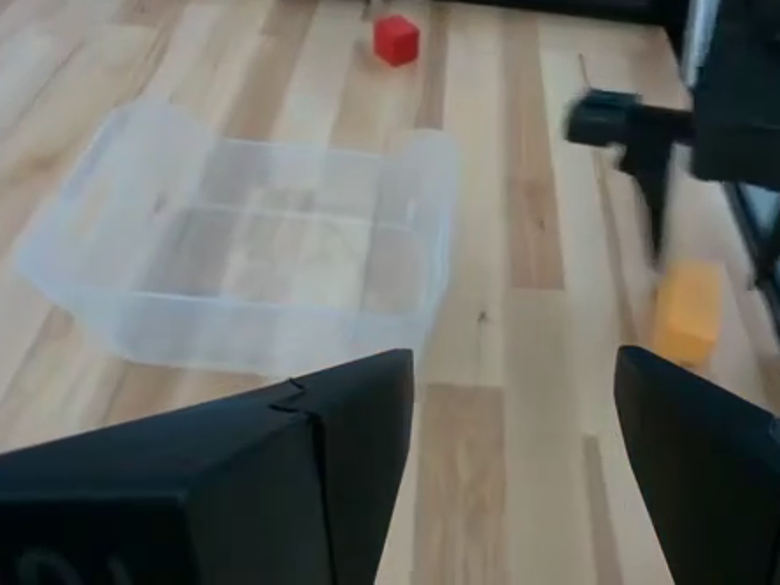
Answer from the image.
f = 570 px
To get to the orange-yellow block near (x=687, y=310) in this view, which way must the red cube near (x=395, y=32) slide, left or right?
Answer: Right.
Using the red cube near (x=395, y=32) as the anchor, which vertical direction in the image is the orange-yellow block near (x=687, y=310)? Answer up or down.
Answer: Down.
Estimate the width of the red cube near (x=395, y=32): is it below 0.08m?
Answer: Yes.
